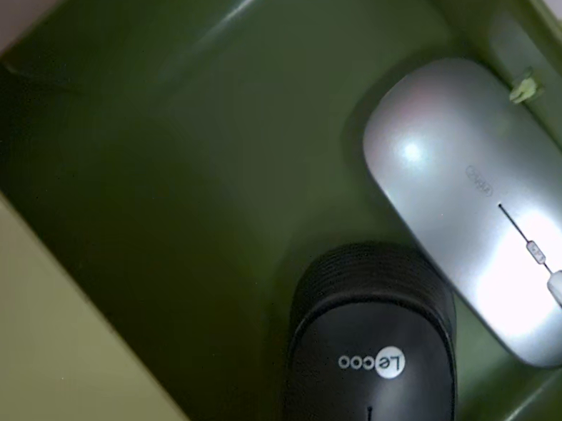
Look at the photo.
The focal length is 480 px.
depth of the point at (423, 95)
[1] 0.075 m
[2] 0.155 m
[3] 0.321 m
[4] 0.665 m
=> 2
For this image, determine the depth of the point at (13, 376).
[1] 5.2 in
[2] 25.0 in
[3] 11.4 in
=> 1
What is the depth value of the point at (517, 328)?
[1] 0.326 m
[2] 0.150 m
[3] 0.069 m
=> 2
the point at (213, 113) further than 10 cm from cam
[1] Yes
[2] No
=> 1
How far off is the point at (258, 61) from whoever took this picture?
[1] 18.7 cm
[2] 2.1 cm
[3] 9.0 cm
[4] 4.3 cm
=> 1
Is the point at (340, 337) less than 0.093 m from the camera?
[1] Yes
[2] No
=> 2
